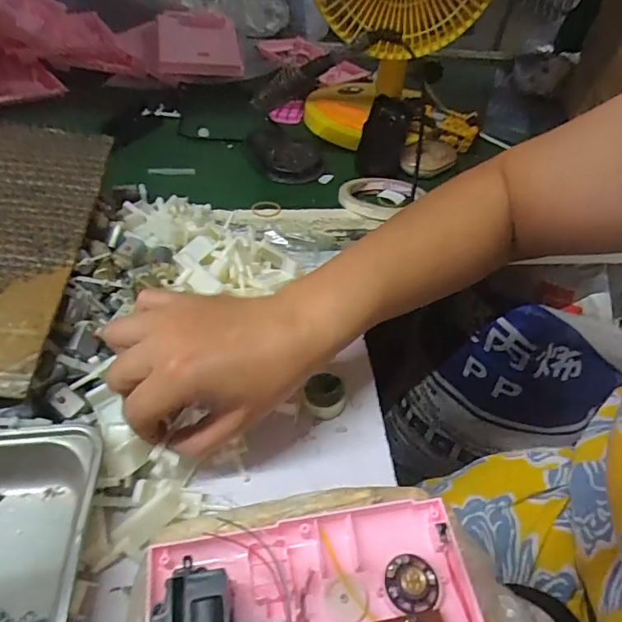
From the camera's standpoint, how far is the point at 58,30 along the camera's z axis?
0.709 m

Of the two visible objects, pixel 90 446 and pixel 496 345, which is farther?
pixel 496 345

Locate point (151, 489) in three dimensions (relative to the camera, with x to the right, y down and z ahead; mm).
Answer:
(-100, 112, 298)

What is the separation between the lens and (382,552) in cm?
26.5

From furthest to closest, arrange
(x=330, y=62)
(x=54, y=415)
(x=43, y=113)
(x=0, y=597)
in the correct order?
(x=43, y=113) > (x=330, y=62) > (x=54, y=415) > (x=0, y=597)

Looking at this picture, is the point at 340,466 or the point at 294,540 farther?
the point at 340,466

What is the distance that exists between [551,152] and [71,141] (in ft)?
1.287

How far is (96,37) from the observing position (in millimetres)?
718

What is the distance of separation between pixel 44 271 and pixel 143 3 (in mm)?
731

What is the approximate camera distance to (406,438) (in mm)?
949

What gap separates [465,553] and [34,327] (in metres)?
0.294

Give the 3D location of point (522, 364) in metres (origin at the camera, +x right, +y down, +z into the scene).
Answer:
(0.295, 0.075, 0.664)

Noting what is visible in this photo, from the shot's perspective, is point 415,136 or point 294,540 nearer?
point 294,540

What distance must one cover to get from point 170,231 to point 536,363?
20.25 inches

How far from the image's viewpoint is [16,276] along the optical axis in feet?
1.079

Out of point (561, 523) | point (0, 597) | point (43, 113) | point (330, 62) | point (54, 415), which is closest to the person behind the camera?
point (0, 597)

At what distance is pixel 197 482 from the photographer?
314mm

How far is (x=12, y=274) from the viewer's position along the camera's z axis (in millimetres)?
330

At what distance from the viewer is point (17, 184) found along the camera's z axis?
384mm

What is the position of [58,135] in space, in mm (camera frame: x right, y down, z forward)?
(-226, -157, 424)

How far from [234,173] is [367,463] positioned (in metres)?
0.398

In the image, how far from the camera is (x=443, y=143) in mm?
644

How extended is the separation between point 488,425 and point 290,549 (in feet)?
2.022
